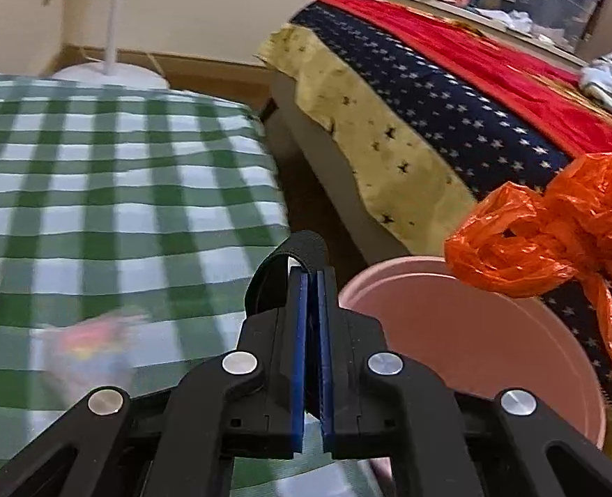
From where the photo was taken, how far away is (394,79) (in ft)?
1.97

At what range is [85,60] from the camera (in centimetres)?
123.5

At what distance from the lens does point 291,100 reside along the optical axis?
3.276 feet

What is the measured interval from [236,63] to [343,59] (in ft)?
2.82

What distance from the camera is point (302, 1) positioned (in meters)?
1.40

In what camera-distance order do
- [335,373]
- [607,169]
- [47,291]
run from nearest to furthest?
[335,373], [607,169], [47,291]

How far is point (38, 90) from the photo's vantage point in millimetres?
414

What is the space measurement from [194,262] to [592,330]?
0.34 m

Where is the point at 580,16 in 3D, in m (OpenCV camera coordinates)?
(1.547, -1.214, 1.764)

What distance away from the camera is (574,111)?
43.5 cm

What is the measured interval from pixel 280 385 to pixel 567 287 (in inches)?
14.41

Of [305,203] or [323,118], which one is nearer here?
[323,118]

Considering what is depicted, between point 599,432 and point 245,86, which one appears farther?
point 245,86

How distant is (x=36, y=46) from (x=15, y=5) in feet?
0.83

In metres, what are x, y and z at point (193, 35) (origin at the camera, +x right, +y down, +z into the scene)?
(-0.407, -0.740, 1.348)

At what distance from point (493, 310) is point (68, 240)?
0.38m

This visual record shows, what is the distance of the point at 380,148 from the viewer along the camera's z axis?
63.0 centimetres

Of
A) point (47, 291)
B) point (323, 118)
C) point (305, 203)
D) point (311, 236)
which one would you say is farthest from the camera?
point (305, 203)

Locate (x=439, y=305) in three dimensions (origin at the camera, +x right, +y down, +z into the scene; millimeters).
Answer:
(130, 59, 409)

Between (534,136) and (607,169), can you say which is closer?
(607,169)

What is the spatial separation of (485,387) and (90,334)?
380 millimetres

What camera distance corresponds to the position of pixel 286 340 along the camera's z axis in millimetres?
93

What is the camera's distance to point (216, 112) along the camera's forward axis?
0.49 meters
